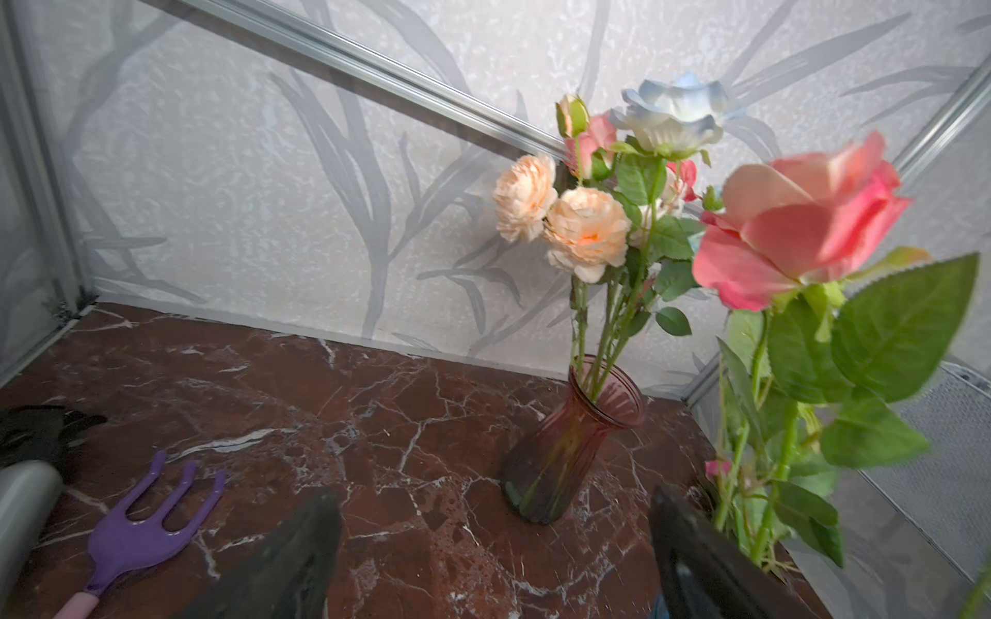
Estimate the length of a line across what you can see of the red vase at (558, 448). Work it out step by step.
Real span ≈ 22.4 cm
Edges: (511, 504), (625, 373)
Span in the image = √((625 − 511)² + (504 − 373)²) = 174 px
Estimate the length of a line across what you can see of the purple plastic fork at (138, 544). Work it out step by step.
Real span ≈ 6.6 cm
Edges: (104, 516), (160, 562)
Span in the image = √((160 − 104)² + (562 − 516)²) = 72 px
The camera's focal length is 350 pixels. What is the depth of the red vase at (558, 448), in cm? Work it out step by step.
Depth = focal length × real span ÷ span in the image = 350 × 22.4 ÷ 174 = 45.1 cm
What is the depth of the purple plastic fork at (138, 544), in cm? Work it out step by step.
Depth = focal length × real span ÷ span in the image = 350 × 6.6 ÷ 72 = 32.1 cm
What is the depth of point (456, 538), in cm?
42.3
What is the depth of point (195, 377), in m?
0.446
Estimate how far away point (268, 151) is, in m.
0.449
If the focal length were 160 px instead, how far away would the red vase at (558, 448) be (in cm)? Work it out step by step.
Depth = focal length × real span ÷ span in the image = 160 × 22.4 ÷ 174 = 20.6 cm
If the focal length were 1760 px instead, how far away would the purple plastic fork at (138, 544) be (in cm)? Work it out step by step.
Depth = focal length × real span ÷ span in the image = 1760 × 6.6 ÷ 72 = 161.3 cm
